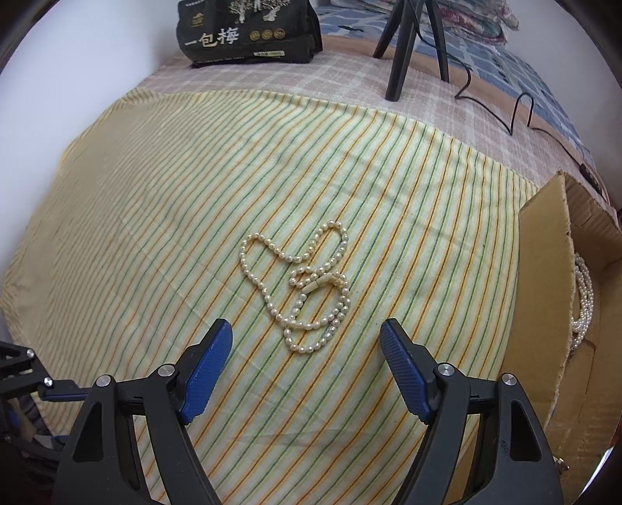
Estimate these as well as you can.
Query: Estimate the extra distance from the camera to the spot at <308, 52> compared with the spot at <353, 343>. Give it in centimeters. Roughly is fine.
Result: 12
Query: Please report how much more distance separates the camera from the spot at <389, 95> than from the spot at <502, 345>. Give it in centimeters. Roughly is fine.
Result: 10
Query: i need the depth for the spot at <209, 199>
Give it in centimeters. Roughly is fine.
Result: 16
Query: Is the spot at <382, 373> in excess of 20 cm from the lens? True or false?
Result: false
Query: how far is the spot at <308, 52> from the spot at <382, 373> in real life
Give it in centimeters. Roughly is fine.
Result: 37
Query: From this vantage point, how far off is the spot at <363, 361>? Give it in centimeters. Roughly is fine.
Result: 12
Query: Length of the straight line joining the spot at <363, 361> and the spot at <353, 343>? Give it in centimeters. Roughly is fine.
Result: 1
